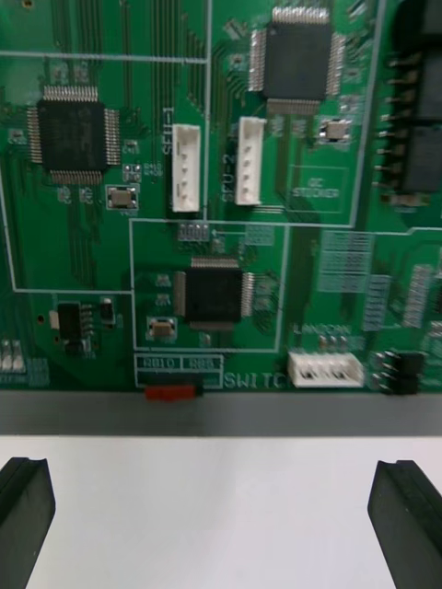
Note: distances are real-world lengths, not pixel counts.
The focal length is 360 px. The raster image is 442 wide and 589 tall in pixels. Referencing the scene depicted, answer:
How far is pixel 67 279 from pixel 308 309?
0.04 metres

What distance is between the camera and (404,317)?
0.218 feet

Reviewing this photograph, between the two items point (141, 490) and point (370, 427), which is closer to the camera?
point (370, 427)

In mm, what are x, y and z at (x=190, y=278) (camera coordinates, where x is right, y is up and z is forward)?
(-4, 3, 63)

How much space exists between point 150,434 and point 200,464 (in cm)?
7.5

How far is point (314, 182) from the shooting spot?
59 mm

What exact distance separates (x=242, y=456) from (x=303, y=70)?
0.13 metres

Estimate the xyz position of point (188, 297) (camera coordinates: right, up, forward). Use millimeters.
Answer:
(-5, 0, 64)

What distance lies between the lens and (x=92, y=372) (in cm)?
6.8

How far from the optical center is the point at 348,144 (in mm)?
57

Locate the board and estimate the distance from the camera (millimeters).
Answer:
(222,213), 60 millimeters

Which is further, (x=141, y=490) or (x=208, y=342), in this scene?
(x=141, y=490)

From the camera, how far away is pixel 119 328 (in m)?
0.07

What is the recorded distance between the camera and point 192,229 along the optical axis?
0.199 ft

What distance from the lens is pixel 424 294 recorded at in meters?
0.07

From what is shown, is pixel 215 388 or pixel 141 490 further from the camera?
pixel 141 490

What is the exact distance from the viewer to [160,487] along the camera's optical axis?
14.1cm
